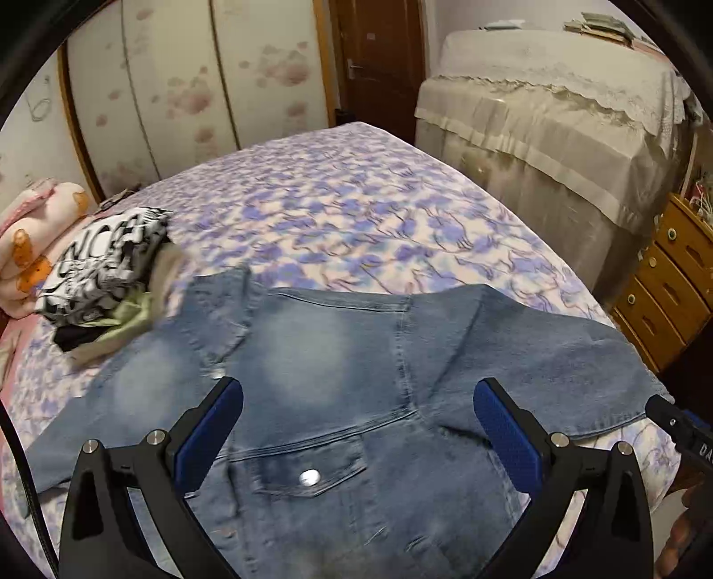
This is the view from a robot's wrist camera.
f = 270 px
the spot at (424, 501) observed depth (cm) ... 20
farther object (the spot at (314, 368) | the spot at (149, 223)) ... spot at (149, 223)
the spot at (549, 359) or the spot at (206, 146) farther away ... spot at (206, 146)
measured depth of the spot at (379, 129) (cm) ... 104
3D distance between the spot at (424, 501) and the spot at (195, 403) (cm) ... 29
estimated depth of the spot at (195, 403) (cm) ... 29
